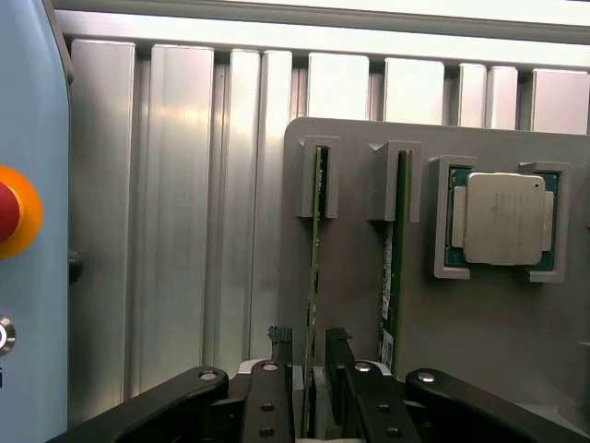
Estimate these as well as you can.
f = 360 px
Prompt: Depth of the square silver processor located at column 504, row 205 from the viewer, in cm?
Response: 16.9

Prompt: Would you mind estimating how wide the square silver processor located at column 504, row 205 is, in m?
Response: 0.039

